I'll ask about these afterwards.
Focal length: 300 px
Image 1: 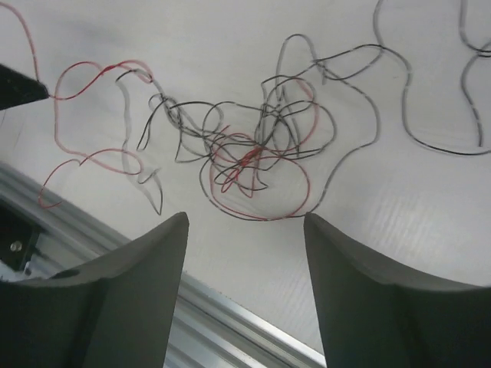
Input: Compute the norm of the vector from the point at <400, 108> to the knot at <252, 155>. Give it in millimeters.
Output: Around 149 millimetres
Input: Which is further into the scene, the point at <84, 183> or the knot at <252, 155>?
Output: The point at <84, 183>
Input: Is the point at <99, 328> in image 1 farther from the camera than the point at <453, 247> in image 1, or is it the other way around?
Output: The point at <453, 247> in image 1
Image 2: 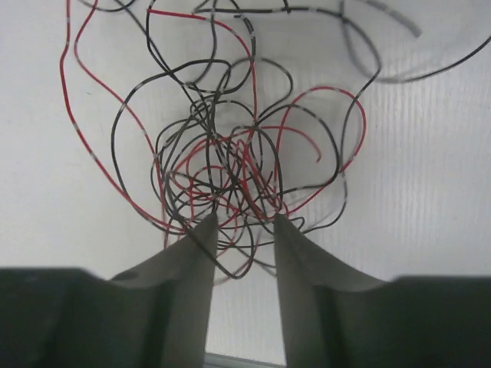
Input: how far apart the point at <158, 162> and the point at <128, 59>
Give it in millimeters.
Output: Around 74 millimetres
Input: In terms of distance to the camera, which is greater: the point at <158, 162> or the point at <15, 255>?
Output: The point at <15, 255>
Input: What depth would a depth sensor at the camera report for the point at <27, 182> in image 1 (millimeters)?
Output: Around 411 millimetres
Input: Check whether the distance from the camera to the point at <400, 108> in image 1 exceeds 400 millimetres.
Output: No
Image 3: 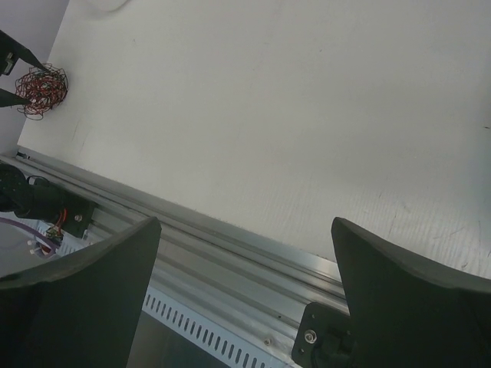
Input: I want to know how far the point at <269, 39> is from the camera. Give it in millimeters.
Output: Around 444 millimetres
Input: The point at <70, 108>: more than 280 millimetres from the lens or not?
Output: Yes
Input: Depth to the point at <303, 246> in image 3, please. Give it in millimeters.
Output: Around 369 millimetres
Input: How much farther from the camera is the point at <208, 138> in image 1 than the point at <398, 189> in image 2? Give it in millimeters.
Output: 145 millimetres
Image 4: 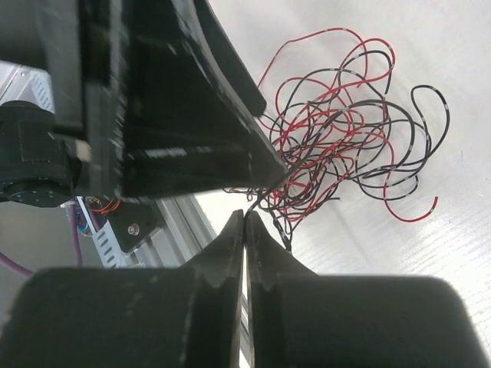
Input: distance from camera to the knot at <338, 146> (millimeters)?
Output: Around 259 millimetres
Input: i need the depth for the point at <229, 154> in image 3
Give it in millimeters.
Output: Around 440 millimetres
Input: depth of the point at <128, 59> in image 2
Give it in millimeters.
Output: Around 209 millimetres
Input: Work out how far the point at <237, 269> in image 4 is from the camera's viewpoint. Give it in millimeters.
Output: Around 80 millimetres
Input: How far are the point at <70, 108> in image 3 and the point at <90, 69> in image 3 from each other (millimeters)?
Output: Around 95 millimetres
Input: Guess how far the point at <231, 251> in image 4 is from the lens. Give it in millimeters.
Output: Around 93 millimetres
